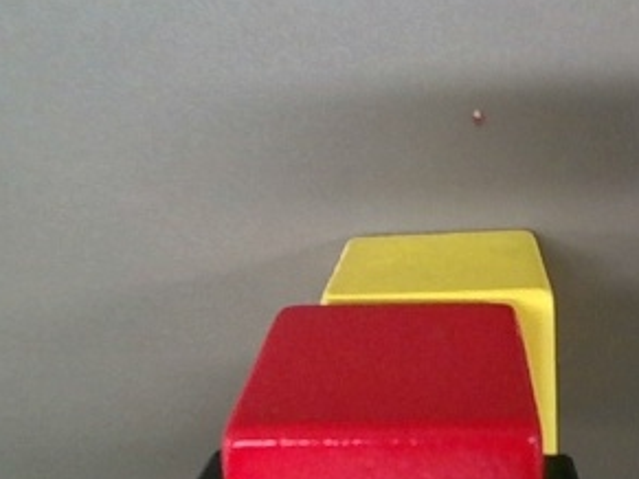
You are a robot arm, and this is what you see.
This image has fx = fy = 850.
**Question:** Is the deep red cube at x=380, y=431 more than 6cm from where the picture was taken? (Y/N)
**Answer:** Y

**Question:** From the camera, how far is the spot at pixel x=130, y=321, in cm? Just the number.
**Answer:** 24.4

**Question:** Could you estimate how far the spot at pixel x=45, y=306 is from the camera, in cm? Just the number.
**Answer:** 24.7

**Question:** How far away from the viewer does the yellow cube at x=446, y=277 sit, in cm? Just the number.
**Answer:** 19.1

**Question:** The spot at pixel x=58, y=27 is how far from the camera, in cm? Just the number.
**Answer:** 22.3

